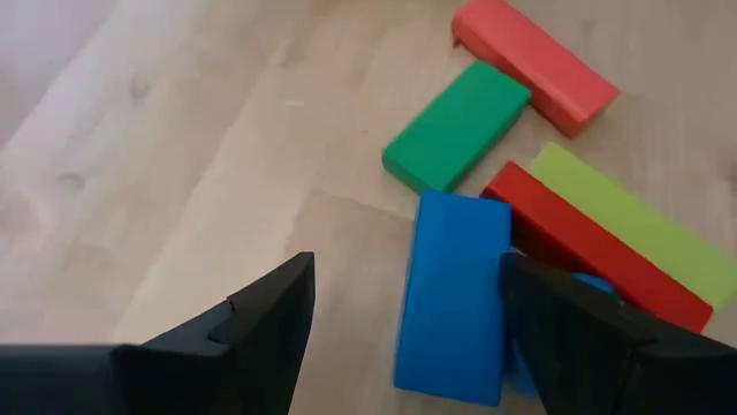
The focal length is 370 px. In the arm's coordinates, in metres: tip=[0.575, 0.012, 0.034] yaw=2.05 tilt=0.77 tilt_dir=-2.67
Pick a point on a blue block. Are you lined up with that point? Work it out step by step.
Blue block: pixel (451, 293)
Spot straight below the gripper: (404, 281)
Offset right in the image ~ 0.014 m
Offset up in the image ~ -0.004 m
Image right, in the arm's axes = (cos(yaw), sin(yaw)) = (cos(2.05), sin(2.05)) = (-0.461, 0.887)
Image up, in the arm's axes = (-sin(yaw), cos(yaw)) = (-0.887, -0.461)
Move = offset right * image right + offset up * image up = 0.014 * (-0.461, 0.887) + (-0.004) * (-0.887, -0.461) = (-0.003, 0.014) m
Target = tip + move = (0.575, 0.012) + (-0.003, 0.014) = (0.572, 0.026) m
Distance to move = sqrt((-0.003)**2 + 0.014**2) = 0.014 m
Lined up (within 0.02 m)? 0.014 < 0.02, so yes
